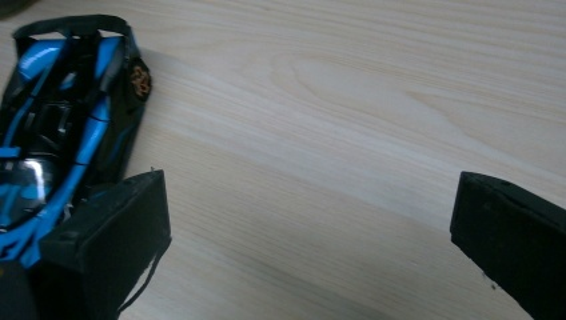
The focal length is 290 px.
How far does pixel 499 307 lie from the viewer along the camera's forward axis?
0.371 ft

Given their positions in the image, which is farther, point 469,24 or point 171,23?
point 171,23

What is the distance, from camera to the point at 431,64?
0.168m

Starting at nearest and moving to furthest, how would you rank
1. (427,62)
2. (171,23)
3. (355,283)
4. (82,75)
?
(355,283)
(82,75)
(427,62)
(171,23)

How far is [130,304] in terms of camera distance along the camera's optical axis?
125 mm

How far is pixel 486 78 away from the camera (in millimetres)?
160

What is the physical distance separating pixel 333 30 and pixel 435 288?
0.157 meters

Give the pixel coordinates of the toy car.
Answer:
(60,126)

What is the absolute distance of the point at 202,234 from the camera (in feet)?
0.444

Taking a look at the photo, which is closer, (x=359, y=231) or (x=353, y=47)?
(x=359, y=231)

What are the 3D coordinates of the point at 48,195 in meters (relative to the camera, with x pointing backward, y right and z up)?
(-0.124, -0.101, -0.015)

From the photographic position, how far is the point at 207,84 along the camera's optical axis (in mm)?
176

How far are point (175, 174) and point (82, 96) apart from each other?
0.058m

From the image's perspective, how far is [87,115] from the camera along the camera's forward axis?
0.139 metres

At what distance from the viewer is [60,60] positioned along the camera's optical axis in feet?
0.492

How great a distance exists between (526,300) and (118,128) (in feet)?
0.556

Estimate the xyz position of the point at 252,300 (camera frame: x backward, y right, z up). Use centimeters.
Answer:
(-12.2, -1.2, -5.9)

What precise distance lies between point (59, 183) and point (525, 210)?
0.541 ft
